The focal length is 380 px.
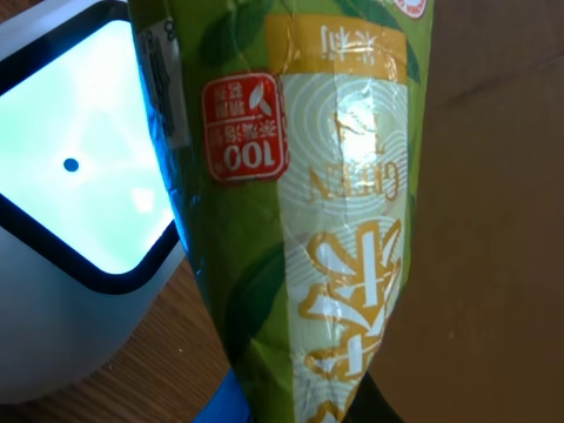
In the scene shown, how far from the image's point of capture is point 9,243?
0.335 feet

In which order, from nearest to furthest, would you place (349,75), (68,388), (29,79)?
(349,75), (29,79), (68,388)

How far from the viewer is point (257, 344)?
63 mm

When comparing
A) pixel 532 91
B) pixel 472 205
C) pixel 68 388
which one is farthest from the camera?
pixel 472 205

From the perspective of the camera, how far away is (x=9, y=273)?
103 mm

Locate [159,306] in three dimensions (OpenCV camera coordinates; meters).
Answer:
(-0.067, 0.052, 0.211)

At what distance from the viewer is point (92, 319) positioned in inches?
4.58

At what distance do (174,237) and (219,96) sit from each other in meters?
0.08

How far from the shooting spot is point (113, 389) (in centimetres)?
17.5

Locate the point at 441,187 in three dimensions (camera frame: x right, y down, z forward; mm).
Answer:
(102, -15, 240)

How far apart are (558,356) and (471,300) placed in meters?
0.10

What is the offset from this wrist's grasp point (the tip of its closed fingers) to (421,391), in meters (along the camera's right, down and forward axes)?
(0.137, 0.148, 0.284)

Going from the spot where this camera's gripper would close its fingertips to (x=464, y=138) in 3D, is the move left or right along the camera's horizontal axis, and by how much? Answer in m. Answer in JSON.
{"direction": "right", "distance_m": 0.103}

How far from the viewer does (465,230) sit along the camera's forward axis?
0.26m

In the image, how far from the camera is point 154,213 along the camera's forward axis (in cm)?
13.4

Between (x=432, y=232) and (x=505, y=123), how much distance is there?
0.09m

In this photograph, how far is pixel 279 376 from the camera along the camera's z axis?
0.205 ft

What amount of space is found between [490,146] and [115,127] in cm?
19.9

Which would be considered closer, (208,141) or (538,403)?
(208,141)

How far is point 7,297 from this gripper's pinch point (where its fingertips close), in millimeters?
79

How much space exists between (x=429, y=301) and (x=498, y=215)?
9.4 cm

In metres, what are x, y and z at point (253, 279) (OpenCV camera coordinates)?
(-0.005, 0.011, 0.063)

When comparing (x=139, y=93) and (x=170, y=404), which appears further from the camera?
(x=170, y=404)

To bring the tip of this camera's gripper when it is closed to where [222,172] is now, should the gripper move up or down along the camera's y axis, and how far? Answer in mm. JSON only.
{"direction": "up", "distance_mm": 41}

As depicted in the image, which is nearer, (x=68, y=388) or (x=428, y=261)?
(x=68, y=388)

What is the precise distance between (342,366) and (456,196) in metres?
0.21

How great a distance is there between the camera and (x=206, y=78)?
6.2cm
